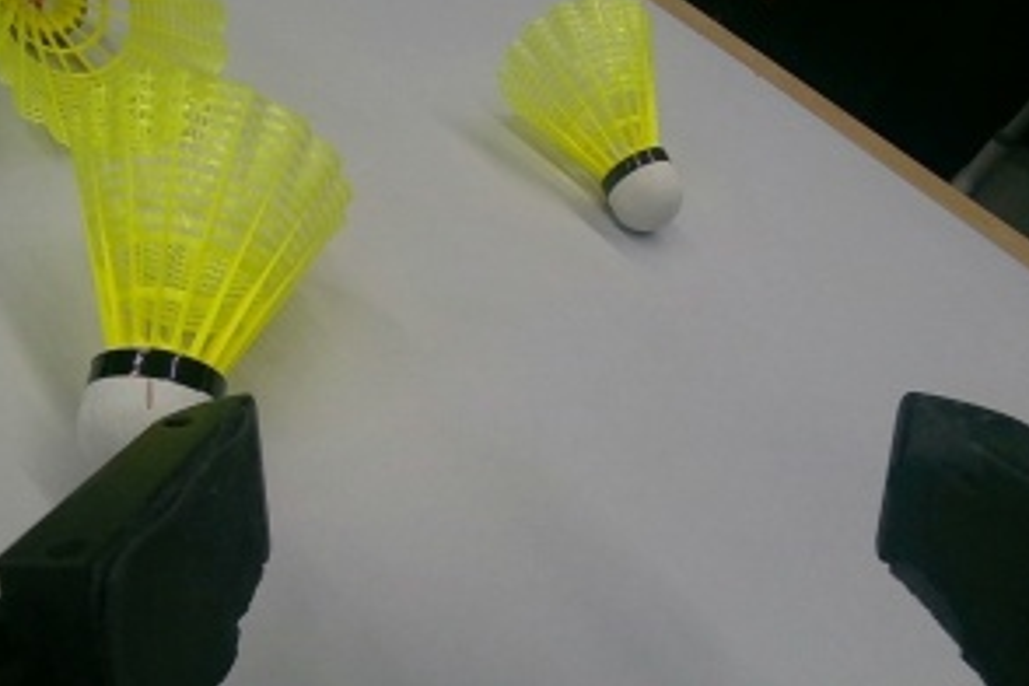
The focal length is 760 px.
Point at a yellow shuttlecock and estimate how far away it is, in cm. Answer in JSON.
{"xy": [575, 75], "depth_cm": 27.4}
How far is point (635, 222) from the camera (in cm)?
27.8
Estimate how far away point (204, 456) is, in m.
0.08
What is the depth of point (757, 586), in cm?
19.6
